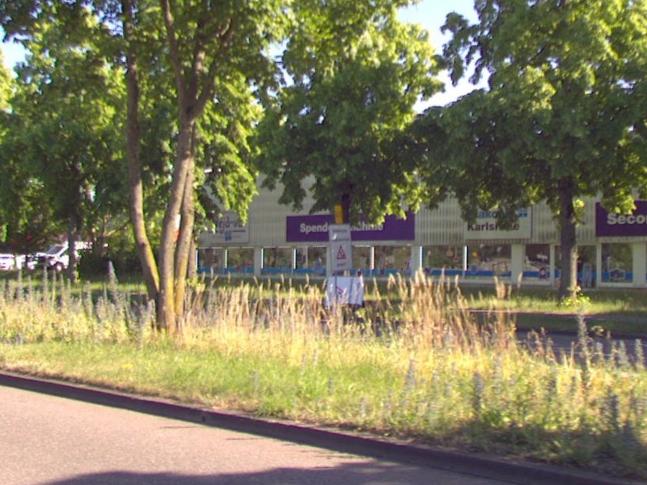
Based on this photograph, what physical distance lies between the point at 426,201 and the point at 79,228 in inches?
902

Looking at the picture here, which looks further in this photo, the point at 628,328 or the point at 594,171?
the point at 594,171

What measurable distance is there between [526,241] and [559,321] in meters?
14.3

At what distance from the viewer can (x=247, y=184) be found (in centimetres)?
3990

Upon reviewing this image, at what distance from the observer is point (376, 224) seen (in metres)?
35.0

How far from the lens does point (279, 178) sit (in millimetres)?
29950

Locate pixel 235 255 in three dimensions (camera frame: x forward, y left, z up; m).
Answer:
(52.56, 5.79, -0.86)

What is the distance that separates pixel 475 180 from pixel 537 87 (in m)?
6.76

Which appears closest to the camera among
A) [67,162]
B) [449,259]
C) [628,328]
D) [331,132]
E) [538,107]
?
[628,328]

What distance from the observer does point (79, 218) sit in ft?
148

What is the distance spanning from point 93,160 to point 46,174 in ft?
8.59

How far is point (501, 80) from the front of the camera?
27.9 meters

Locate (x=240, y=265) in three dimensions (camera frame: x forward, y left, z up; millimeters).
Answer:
(52576, 5470, -1478)

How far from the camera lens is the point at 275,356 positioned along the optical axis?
945 centimetres

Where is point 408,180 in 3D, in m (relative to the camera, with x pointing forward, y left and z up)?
(30.04, -3.22, 2.31)

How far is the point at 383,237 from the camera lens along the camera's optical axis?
42.3 meters

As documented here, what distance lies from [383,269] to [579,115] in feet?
67.3

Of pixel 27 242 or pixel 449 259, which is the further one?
pixel 27 242

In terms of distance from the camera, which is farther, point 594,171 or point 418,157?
point 418,157

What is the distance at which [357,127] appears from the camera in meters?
28.9

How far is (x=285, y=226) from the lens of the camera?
4687cm

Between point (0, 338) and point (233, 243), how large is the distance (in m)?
37.2

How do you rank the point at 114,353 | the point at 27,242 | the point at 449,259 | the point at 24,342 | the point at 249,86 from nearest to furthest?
the point at 114,353 → the point at 24,342 → the point at 249,86 → the point at 449,259 → the point at 27,242
